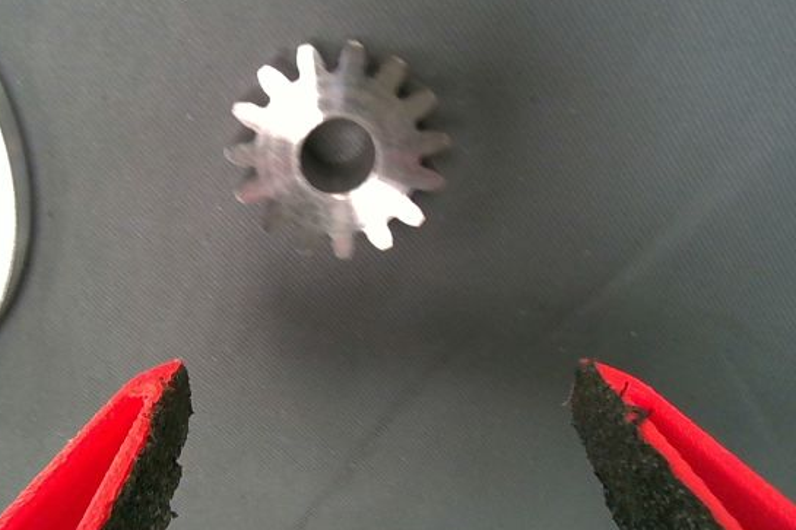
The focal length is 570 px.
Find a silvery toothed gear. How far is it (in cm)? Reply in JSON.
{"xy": [336, 193], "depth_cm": 10.9}
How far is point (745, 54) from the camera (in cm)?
12.3
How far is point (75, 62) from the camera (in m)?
0.12
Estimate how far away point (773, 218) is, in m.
0.14
